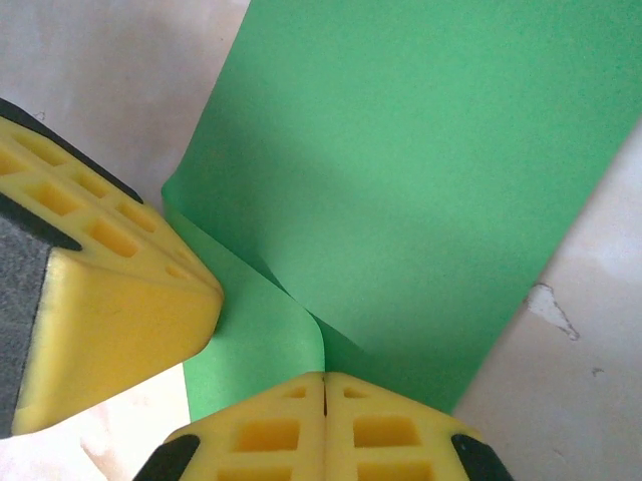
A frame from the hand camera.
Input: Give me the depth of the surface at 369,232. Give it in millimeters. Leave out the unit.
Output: 93
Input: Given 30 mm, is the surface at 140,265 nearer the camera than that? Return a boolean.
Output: false
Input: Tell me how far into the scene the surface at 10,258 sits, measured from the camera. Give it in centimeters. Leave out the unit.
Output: 5.8
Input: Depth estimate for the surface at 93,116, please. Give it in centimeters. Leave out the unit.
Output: 13.7
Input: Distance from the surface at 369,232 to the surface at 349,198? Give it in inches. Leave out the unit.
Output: 0.4
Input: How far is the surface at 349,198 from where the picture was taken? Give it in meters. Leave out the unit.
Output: 0.095
